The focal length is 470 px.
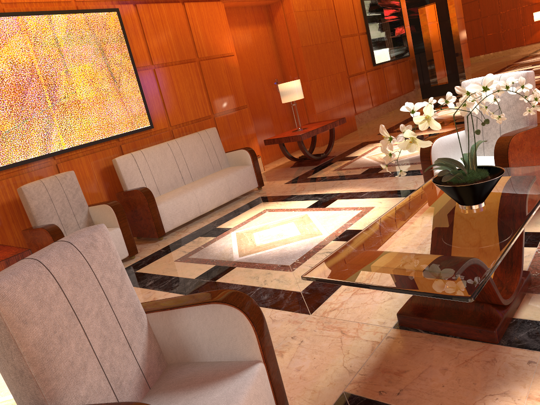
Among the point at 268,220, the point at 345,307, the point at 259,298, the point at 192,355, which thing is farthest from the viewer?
the point at 268,220

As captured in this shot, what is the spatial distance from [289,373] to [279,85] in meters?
5.19

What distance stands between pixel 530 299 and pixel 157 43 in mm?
5158

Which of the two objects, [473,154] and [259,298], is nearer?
[473,154]

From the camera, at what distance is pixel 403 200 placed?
2.67m

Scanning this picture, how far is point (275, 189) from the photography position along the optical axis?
19.8 ft

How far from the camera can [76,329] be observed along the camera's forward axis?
146cm

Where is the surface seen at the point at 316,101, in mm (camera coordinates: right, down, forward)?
(839, -1479, 8400)

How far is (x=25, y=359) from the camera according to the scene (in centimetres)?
133

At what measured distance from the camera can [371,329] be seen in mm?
2369

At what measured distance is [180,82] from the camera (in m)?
6.23

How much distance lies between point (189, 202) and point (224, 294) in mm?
3557

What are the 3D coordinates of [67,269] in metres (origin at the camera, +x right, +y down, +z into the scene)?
(-0.66, 0.28, 1.52)

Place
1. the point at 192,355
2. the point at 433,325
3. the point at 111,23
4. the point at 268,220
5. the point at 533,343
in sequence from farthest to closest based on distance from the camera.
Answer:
1. the point at 111,23
2. the point at 268,220
3. the point at 433,325
4. the point at 533,343
5. the point at 192,355

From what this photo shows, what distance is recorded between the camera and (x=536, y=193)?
2.28m

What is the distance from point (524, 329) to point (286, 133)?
5.26 metres

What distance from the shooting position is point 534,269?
2.56 metres

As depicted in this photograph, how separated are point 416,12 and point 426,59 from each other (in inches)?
45.5

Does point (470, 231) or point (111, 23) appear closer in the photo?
point (470, 231)

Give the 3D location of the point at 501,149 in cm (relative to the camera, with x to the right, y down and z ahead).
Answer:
(155, -23, 313)

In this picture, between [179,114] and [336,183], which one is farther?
[179,114]

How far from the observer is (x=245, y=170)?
5.96m

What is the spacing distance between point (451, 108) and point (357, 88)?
308 inches
